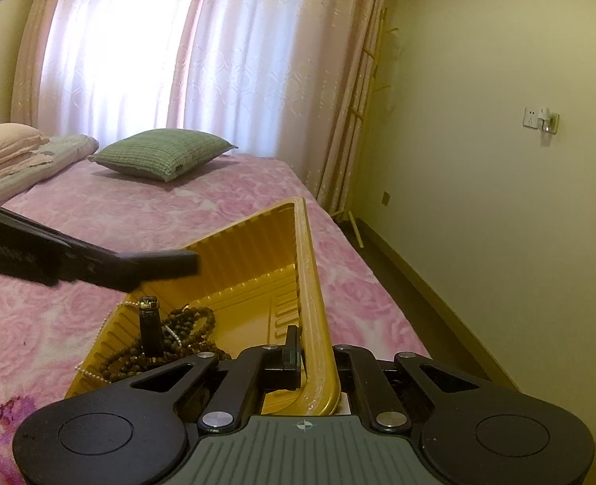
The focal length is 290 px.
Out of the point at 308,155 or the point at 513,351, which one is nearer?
the point at 513,351

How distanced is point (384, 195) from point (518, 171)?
43.63 inches

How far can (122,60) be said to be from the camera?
56.97 inches

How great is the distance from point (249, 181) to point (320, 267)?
0.567 metres

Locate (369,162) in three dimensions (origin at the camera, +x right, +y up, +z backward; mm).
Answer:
(533, 602, -2132)

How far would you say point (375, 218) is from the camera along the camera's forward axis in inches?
83.09

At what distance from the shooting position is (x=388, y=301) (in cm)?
40.7

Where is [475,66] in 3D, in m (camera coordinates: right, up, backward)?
(0.867, 0.895, -1.082)

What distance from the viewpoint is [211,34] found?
4.881 feet

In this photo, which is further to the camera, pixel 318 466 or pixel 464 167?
pixel 464 167

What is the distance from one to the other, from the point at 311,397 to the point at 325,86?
2041 millimetres

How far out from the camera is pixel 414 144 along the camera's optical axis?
5.425ft

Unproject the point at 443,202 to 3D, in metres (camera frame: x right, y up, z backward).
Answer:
(0.755, 0.219, -1.410)

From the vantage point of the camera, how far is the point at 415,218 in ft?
5.421

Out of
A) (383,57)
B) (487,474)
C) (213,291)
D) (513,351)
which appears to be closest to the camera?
(487,474)

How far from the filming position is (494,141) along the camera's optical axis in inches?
41.25

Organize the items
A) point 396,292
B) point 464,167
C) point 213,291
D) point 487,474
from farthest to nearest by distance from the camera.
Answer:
1. point 396,292
2. point 464,167
3. point 213,291
4. point 487,474

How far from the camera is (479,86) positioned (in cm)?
108.4

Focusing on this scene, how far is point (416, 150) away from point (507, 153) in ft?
2.286

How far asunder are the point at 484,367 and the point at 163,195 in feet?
4.583

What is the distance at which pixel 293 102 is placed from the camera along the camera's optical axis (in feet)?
5.926

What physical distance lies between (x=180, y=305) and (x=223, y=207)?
1.377ft

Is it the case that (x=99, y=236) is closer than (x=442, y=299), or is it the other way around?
(x=99, y=236)
